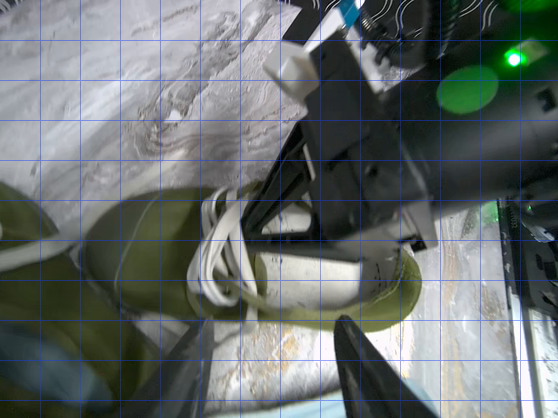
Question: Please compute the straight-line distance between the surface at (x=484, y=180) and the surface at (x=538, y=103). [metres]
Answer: Around 0.024 m

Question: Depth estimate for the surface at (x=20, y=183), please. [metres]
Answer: Around 0.223 m

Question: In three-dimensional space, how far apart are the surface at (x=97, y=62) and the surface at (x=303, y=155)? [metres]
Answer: Around 0.335 m

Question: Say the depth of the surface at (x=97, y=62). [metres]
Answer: Around 0.292 m

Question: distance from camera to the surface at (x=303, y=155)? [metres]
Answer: Around 0.125 m

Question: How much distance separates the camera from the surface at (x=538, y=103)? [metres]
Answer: Around 0.069 m

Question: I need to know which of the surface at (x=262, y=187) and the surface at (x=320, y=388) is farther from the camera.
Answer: The surface at (x=320, y=388)

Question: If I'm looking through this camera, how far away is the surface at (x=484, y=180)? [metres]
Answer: Around 0.079 m

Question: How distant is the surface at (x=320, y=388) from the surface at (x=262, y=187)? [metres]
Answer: Around 0.160 m

